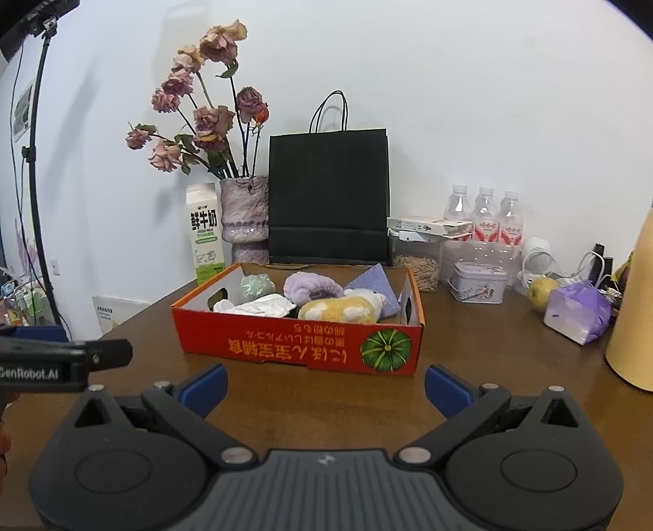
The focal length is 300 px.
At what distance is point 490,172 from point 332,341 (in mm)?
536

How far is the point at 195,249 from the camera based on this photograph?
631mm

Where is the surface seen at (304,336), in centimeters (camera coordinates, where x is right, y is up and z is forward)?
(-2.6, -4.8, 34.8)

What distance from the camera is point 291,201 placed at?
60.6 cm

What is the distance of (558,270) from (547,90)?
1.429 ft

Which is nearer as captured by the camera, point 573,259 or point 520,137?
point 520,137

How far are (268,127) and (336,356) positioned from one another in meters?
0.593

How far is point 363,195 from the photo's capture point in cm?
55.6

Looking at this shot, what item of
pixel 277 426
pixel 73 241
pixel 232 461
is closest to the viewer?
pixel 232 461

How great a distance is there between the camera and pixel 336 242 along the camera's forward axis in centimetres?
60.6

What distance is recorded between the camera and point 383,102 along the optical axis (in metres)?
0.575

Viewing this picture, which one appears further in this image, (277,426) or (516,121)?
(516,121)

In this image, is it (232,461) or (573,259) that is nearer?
(232,461)

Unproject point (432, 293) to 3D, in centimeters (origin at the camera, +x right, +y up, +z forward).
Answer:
(21.5, 0.2, 59.3)

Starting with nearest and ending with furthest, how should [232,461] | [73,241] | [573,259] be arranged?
[232,461], [573,259], [73,241]

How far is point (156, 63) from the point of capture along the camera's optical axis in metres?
0.637

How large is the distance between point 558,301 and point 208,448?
0.550m

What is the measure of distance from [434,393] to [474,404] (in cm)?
4.6

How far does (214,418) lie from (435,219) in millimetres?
535

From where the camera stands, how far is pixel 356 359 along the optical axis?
34.9cm

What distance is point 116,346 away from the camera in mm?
153

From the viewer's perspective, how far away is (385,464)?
53 mm

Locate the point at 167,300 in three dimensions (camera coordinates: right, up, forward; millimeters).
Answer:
(-346, -12, 593)
